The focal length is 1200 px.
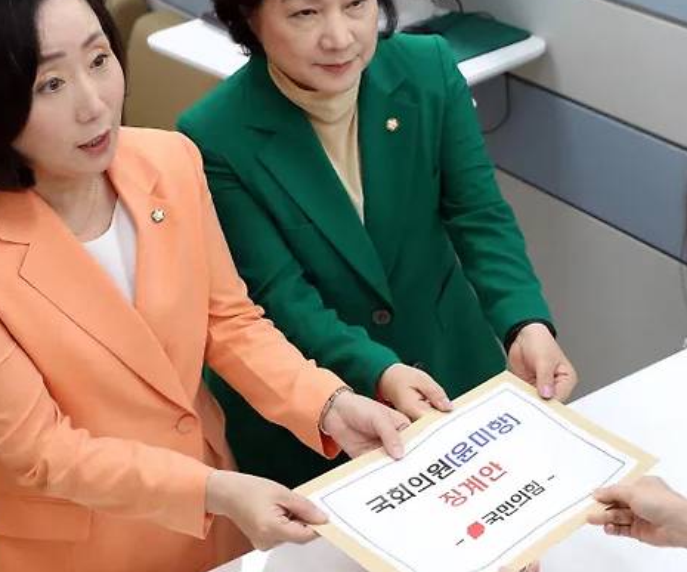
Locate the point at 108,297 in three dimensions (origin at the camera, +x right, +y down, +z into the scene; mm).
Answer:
(-300, 15, 1539)

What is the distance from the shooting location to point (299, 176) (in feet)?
5.89

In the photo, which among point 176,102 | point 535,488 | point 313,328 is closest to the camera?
point 535,488

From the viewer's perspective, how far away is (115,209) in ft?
5.36

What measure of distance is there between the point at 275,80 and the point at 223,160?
15 centimetres

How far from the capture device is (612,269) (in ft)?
9.40

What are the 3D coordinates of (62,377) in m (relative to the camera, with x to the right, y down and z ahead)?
(-0.36, 0.12, 1.53)

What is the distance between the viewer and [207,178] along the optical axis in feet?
5.92

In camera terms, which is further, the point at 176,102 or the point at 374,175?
the point at 176,102

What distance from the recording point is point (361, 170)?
186cm

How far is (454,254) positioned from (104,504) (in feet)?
2.54

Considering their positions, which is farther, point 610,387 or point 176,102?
point 176,102

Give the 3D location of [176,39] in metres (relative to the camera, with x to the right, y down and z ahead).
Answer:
(-0.44, -0.65, 3.17)

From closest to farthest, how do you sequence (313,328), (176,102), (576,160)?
(313,328) < (576,160) < (176,102)

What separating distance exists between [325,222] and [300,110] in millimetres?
172

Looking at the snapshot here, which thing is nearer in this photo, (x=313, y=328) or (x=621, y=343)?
(x=313, y=328)

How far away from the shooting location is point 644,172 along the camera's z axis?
2.65 metres

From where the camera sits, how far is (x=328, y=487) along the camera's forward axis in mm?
1502

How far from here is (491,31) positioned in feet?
9.29

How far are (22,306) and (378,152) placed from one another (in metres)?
0.62

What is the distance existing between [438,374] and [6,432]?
799 mm

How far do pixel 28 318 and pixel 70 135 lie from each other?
0.76 feet

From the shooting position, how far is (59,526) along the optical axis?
1.63 m
